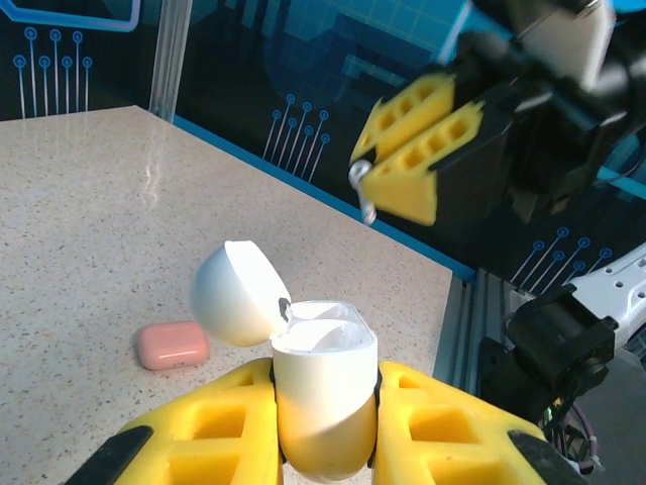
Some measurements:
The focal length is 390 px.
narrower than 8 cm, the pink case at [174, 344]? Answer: yep
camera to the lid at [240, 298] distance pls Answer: ~7.1 cm
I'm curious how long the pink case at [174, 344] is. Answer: ~5.9 cm
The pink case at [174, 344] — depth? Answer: ~34.3 cm
